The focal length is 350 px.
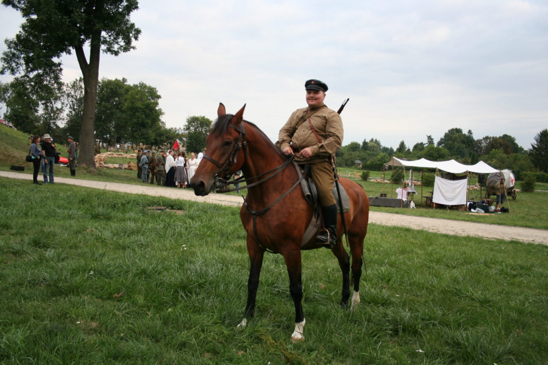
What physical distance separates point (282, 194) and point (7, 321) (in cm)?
310

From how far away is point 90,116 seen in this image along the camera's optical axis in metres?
22.5

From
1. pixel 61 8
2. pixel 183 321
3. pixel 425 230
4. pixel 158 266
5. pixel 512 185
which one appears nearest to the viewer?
pixel 183 321

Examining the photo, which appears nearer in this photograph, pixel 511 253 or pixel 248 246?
pixel 248 246

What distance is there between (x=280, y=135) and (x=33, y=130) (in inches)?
2722

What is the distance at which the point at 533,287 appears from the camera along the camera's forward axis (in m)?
5.97

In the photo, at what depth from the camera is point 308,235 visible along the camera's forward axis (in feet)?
13.9

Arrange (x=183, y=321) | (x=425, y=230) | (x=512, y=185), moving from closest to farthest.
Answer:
1. (x=183, y=321)
2. (x=425, y=230)
3. (x=512, y=185)

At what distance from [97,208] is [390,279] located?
7.21 m

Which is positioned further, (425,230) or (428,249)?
(425,230)

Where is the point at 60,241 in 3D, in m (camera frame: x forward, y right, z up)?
(6.22, -3.83, -1.06)

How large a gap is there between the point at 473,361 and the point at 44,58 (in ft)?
85.4

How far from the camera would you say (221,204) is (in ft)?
41.0

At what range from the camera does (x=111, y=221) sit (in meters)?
8.17

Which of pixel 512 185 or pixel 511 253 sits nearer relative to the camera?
pixel 511 253

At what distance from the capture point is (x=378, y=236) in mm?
9258

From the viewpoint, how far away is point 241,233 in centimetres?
825

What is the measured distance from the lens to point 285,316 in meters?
4.48

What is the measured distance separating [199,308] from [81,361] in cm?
148

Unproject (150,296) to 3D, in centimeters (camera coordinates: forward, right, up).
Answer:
(447, -159, -147)

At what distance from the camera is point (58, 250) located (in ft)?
18.8

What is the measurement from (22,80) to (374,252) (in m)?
25.5

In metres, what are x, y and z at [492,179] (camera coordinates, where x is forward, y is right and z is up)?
(24.66, 15.51, 0.21)
